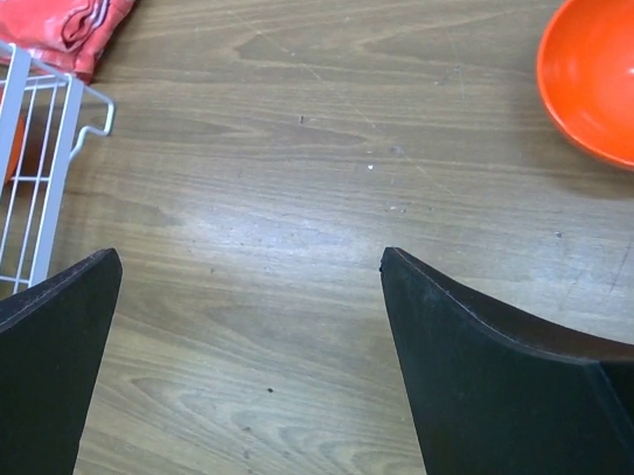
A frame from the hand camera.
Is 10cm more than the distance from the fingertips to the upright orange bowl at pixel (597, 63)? Nope
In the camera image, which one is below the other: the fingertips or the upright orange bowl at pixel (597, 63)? The fingertips
